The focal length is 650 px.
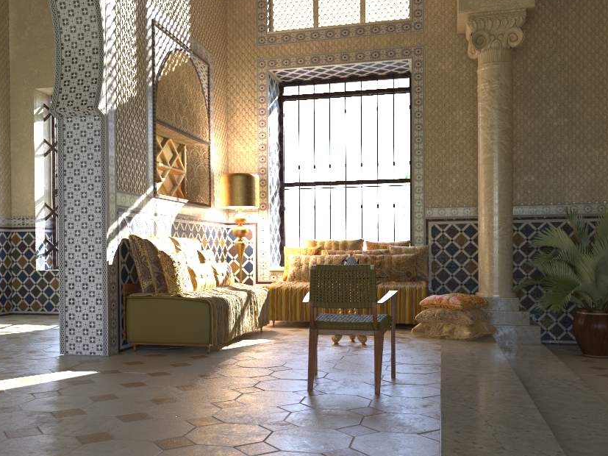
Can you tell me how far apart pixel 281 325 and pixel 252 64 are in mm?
5285

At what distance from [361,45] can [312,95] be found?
1620 millimetres

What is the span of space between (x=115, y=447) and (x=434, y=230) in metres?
8.99

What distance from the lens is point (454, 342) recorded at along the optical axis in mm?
9538

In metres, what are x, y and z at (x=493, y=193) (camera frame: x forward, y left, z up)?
(11.28, -3.22, 0.59)

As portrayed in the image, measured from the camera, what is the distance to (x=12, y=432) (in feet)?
15.4

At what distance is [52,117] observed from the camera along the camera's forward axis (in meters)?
14.8

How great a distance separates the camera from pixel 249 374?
6.96 meters

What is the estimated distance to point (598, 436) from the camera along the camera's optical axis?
5297mm

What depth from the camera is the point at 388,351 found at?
859 cm

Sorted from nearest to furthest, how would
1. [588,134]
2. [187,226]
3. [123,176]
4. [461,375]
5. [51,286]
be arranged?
[461,375], [123,176], [187,226], [588,134], [51,286]

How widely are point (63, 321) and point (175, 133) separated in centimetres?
388

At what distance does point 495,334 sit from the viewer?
426 inches

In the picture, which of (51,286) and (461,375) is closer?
(461,375)

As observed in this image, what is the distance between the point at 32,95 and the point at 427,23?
8.49 m

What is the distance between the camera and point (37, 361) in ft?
25.8

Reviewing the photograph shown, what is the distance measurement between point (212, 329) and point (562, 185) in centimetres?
714

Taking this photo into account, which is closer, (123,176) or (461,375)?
(461,375)

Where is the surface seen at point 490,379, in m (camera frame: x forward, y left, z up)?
(6.76, -1.93, -1.57)

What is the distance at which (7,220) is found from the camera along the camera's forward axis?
14.1 metres

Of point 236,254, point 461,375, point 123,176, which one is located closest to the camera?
point 461,375

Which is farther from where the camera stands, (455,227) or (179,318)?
(455,227)

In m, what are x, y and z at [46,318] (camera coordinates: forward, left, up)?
(13.19, 5.33, -1.88)
